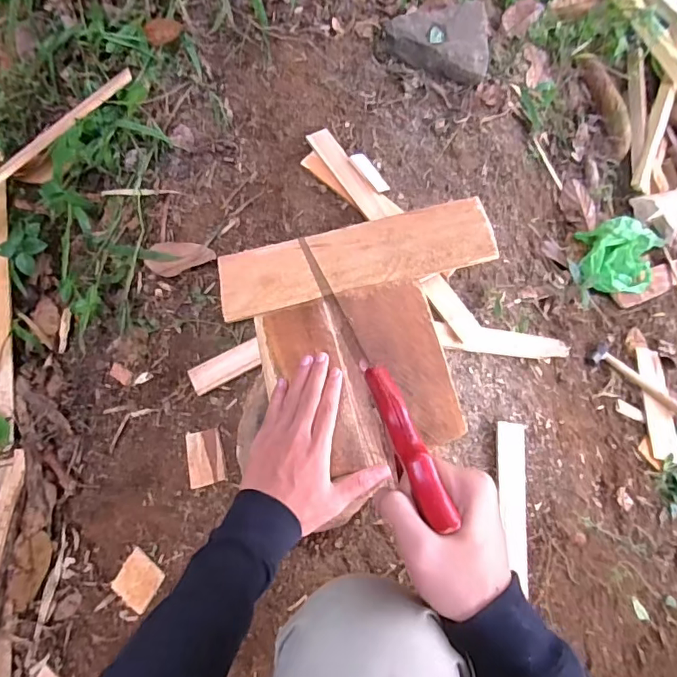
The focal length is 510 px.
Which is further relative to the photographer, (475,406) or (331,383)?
(475,406)

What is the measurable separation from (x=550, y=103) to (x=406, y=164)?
0.378m

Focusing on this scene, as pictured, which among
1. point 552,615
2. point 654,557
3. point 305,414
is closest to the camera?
point 305,414

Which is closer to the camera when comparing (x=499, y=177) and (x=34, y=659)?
(x=34, y=659)

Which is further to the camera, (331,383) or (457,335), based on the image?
(457,335)

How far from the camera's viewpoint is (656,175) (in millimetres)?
1074

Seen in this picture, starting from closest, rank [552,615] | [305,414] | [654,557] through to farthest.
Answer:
[305,414] → [552,615] → [654,557]

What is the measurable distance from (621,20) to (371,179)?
69.5cm

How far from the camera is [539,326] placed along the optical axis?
0.840 meters

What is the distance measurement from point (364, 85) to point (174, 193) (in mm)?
356

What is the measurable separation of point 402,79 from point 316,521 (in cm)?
71.6

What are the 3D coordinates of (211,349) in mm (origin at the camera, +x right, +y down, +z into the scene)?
(-183, 15, 743)

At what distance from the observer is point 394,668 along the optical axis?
0.271m

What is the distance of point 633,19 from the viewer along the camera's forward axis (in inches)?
38.70

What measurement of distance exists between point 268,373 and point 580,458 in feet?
1.678

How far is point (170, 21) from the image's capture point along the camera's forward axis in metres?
0.781

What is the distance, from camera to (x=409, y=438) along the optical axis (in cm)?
35.2

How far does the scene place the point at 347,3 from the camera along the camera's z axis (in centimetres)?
83.8

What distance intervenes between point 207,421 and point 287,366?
0.223m

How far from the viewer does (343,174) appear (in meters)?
0.769

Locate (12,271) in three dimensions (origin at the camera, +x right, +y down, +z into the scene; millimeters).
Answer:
(-540, -112, 865)

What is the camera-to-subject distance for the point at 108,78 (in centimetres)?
83.4

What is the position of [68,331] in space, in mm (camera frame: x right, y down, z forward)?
(-448, -12, 864)
